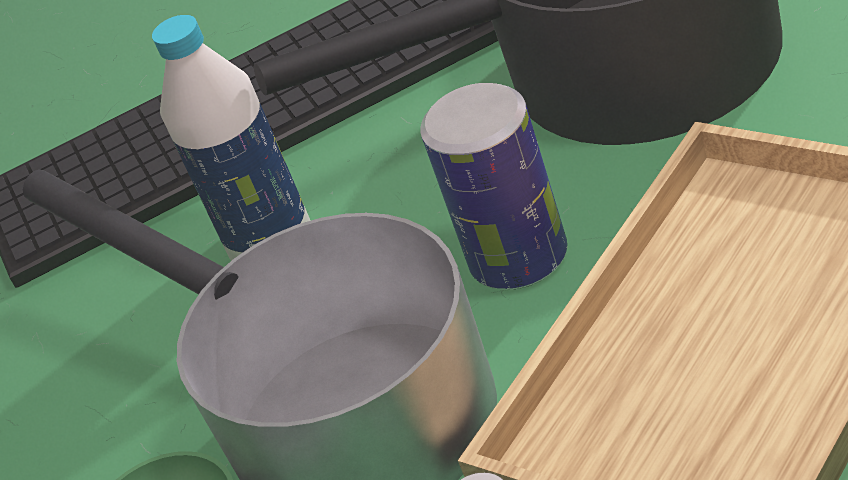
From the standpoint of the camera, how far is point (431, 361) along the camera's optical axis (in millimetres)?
929

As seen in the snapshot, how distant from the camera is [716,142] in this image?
1111mm

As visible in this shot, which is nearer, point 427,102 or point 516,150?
point 516,150

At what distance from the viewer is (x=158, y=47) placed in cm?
108.1

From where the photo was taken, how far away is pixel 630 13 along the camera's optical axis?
1.088 meters

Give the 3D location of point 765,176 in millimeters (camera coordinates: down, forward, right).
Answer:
(-41, 1097, 219)

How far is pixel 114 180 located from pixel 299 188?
147 mm

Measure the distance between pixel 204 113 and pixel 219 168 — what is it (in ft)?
0.140

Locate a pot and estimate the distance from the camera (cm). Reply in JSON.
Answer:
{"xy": [318, 343], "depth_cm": 109.5}

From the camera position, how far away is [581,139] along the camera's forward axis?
1178 mm

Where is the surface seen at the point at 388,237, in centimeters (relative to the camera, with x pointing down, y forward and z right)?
(-0.2, 103.6, -2.1)

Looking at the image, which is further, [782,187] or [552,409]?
[782,187]

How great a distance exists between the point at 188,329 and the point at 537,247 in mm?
223

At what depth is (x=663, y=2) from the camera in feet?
3.561

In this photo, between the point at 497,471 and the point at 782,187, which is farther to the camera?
the point at 782,187

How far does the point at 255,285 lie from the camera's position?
105.0cm

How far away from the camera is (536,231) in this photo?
1060 mm

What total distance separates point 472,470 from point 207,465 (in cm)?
16.8
